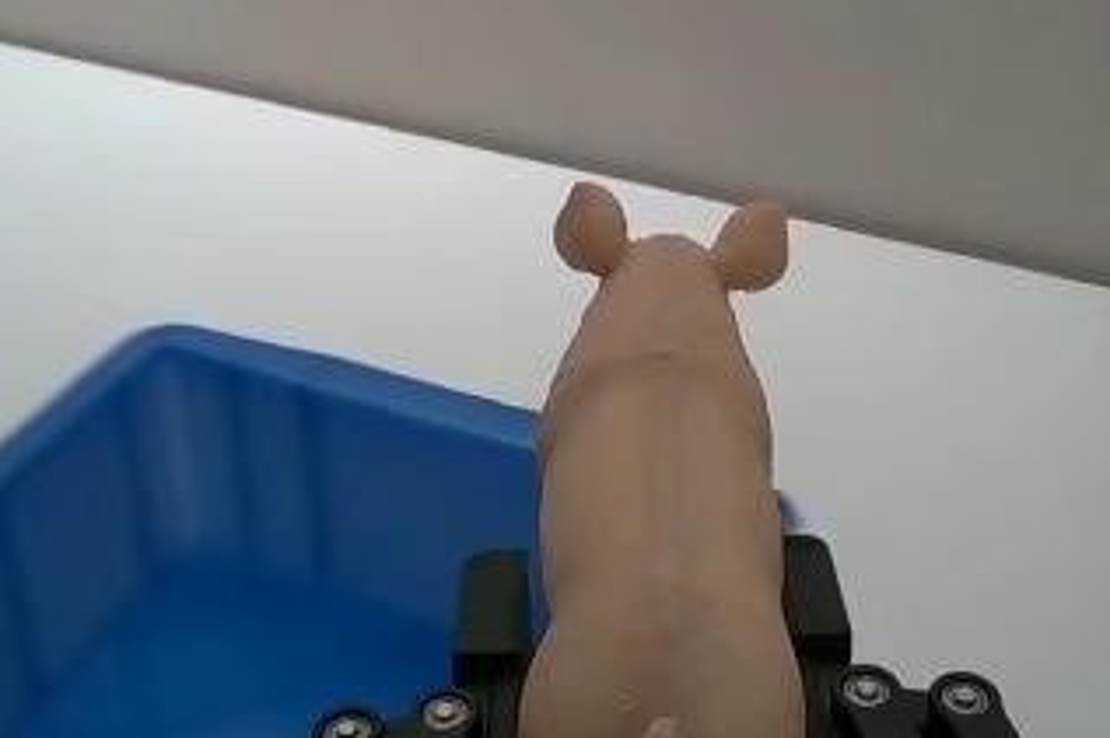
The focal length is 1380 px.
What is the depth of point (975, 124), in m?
0.536
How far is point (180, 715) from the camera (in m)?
0.341
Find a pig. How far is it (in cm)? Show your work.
Pixel: (660, 554)
Endpoints: (541, 520), (783, 534)
Size in the image = √((783 - 541)² + (534 - 520)²) = 242 px
Real size ≈ 2.6 cm
Distance from the camera = focal length · real size / size in the image = 1380 · 2.6 / 242 = 14.8 cm
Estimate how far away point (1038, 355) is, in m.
0.495
